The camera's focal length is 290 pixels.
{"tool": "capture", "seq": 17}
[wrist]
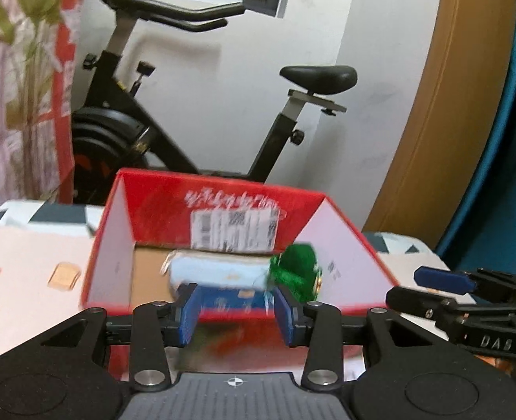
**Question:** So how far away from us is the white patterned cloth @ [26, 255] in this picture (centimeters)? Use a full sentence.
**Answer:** The estimated depth of the white patterned cloth @ [26, 255] from the camera is 32cm.

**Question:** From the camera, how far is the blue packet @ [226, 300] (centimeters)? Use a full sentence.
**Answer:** The distance between the lens and the blue packet @ [226, 300] is 31cm.

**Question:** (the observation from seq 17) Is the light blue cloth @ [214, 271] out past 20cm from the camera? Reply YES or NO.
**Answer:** YES

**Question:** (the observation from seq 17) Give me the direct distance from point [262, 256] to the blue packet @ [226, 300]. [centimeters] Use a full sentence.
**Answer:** The 3D distance between point [262, 256] and the blue packet @ [226, 300] comes to 17cm.

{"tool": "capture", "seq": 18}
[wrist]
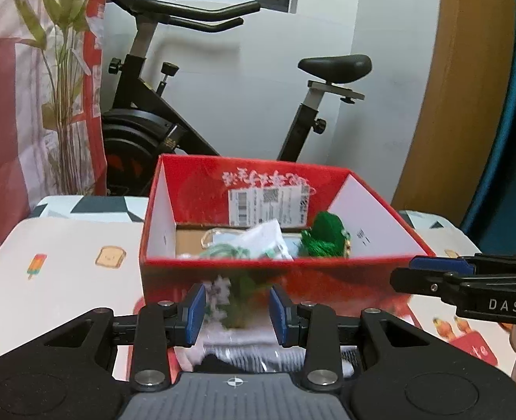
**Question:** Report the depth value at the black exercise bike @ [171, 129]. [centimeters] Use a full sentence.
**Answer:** Measured from the camera, the black exercise bike @ [171, 129] is 89cm away.

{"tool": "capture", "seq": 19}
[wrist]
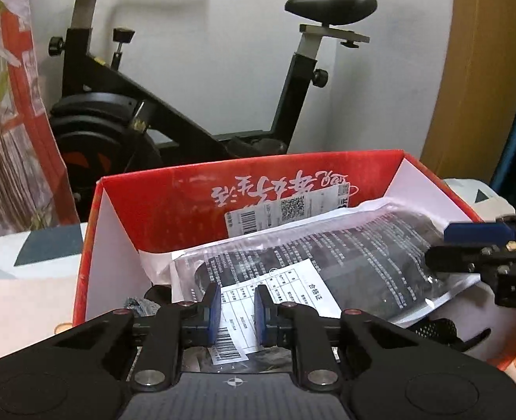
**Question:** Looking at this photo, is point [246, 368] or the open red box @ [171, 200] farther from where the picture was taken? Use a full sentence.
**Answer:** In this photo, of point [246, 368] and the open red box @ [171, 200], the more distant one is the open red box @ [171, 200].

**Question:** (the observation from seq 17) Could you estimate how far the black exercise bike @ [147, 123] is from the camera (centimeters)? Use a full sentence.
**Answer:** The black exercise bike @ [147, 123] appears at a camera distance of 83cm.

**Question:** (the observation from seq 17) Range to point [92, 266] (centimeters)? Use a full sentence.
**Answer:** From where the picture was taken, point [92, 266] is about 20cm away.

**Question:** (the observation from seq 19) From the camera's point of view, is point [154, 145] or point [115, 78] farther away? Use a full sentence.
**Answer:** Of point [115, 78] and point [154, 145], the one farther from the camera is point [154, 145].

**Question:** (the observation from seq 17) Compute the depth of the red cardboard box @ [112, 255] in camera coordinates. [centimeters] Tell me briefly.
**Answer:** The depth of the red cardboard box @ [112, 255] is 27cm.

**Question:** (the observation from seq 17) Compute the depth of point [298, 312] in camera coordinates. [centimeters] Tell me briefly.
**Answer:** Point [298, 312] sits 11cm from the camera.

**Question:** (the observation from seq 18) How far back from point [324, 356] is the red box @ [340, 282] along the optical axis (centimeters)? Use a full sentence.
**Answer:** The difference in camera distance, the red box @ [340, 282] minus point [324, 356], is 19cm.

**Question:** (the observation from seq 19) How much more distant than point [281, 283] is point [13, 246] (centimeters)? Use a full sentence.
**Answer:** From the viewpoint, point [13, 246] is farther than point [281, 283] by approximately 14cm.

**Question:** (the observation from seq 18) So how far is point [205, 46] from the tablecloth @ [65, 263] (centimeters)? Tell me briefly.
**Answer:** Point [205, 46] and the tablecloth @ [65, 263] are 99cm apart.

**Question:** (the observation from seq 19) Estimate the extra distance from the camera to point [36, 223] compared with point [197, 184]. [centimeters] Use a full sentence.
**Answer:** The distance from the camera to point [36, 223] exceeds that to point [197, 184] by 22cm.

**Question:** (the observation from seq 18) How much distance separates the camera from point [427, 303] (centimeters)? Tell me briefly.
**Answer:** The distance from the camera to point [427, 303] is 40cm.

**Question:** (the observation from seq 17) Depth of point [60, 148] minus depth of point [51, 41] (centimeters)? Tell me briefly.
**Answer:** The front-to-back separation from point [51, 41] back to point [60, 148] is 18cm.

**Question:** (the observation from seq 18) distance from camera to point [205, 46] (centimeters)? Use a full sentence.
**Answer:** Seen from the camera, point [205, 46] lies at a depth of 102cm.

